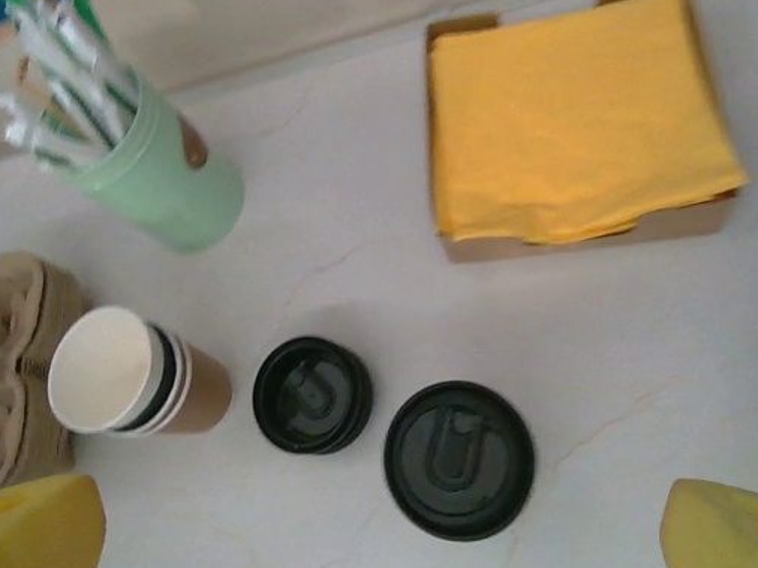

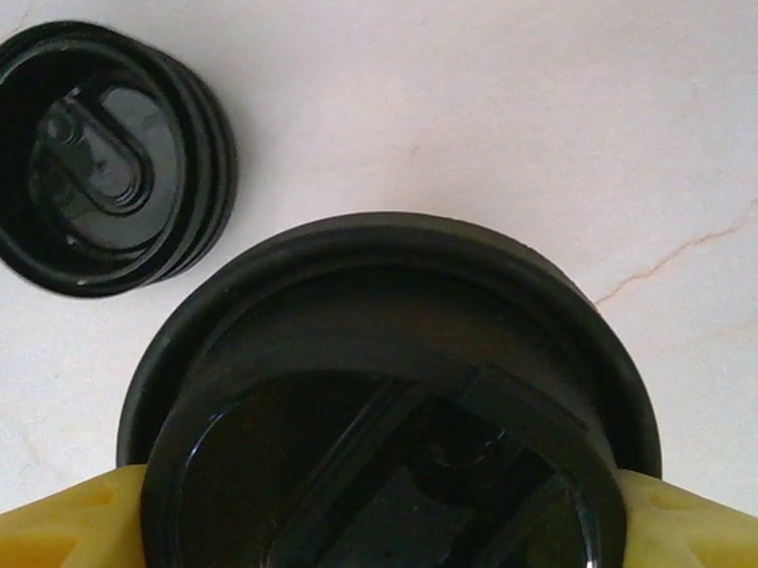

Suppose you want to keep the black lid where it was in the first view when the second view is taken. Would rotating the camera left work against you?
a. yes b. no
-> b.
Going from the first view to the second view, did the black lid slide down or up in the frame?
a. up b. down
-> a.
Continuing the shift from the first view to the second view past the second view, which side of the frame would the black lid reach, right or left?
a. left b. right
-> a.
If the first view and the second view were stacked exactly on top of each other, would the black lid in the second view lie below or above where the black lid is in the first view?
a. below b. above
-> b.
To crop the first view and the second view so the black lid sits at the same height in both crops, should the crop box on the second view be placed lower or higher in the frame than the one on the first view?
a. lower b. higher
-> b.
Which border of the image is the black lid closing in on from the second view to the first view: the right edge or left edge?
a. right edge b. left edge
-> a.
